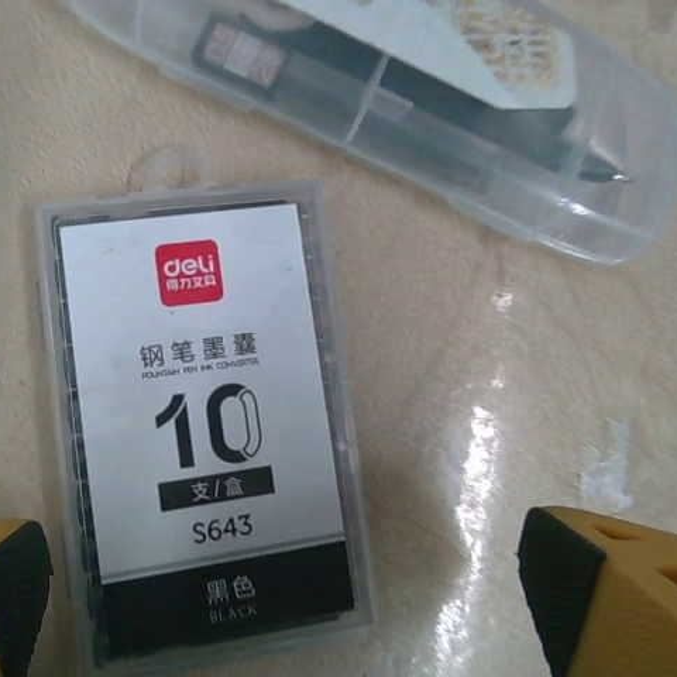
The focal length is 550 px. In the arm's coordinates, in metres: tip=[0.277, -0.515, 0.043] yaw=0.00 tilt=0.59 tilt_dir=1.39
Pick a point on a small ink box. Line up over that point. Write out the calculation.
Small ink box: at (202, 437)
Spot straight below the gripper: (272, 524)
Gap right in the image ~ -0.013 m
Gap up in the image ~ 0.016 m
Image right, in the arm's axes = (cos(yaw), sin(yaw)) = (cos(0.00), sin(0.00)) = (1.000, 0.000)
Image up, in the arm's axes = (-sin(yaw), cos(yaw)) = (0.000, 1.000)
Move = gap right * image right + gap up * image up = -0.013 * (1.000, 0.000) + 0.016 * (0.000, 1.000) = (-0.013, 0.016) m
New position = tip + move = (0.277, -0.515) + (-0.013, 0.016) = (0.264, -0.499) m
Length of the move = sqrt((-0.013)**2 + 0.016**2) = 0.021 m
Lined up already (within 0.02 m)? 0.021 >= 0.02, so no
